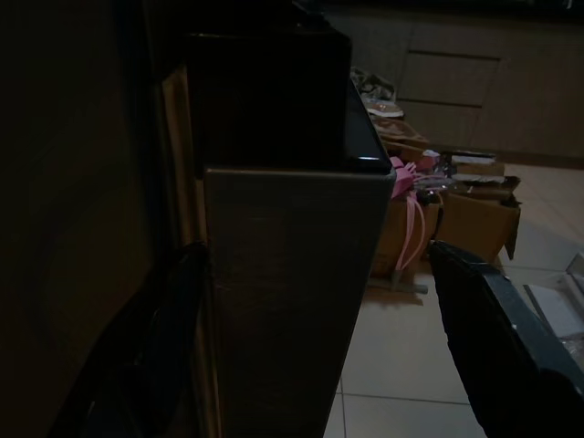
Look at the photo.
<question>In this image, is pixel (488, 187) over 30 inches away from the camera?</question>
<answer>Yes.</answer>
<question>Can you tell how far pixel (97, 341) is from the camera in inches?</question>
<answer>2.5 inches.</answer>
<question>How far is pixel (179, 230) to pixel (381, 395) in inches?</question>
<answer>35.9 inches.</answer>
